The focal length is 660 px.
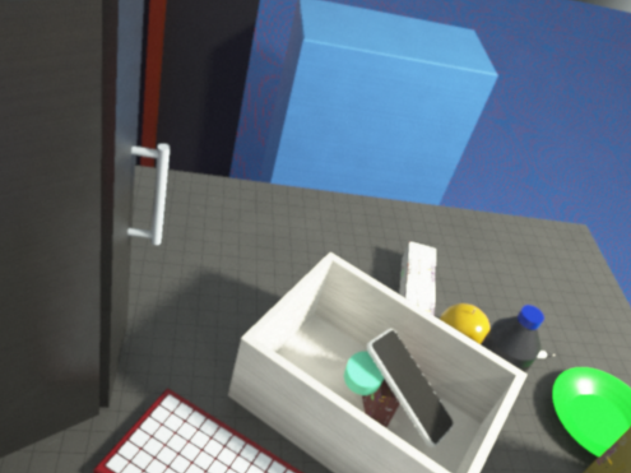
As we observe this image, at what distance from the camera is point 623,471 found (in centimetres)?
78.6

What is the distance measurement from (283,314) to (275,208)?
1.111 feet

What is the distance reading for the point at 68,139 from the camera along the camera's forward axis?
50.3 centimetres

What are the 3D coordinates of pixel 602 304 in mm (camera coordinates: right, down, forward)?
(502, 118, 1143)

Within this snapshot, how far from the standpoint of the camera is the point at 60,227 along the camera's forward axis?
55.7 cm

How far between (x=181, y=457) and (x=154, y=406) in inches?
2.98

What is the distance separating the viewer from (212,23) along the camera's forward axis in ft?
6.82

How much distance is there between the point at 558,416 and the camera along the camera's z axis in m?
0.94

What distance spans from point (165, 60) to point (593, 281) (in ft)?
5.04

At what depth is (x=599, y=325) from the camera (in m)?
1.10

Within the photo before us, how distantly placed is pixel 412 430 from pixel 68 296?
0.48m

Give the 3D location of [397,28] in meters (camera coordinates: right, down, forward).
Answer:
(0.252, -0.641, 2.023)

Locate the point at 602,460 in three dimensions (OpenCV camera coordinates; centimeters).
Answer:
(35.9, 28.1, 81.8)

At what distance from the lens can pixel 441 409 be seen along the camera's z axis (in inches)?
32.60

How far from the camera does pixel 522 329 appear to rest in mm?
838

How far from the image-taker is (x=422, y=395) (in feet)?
2.68
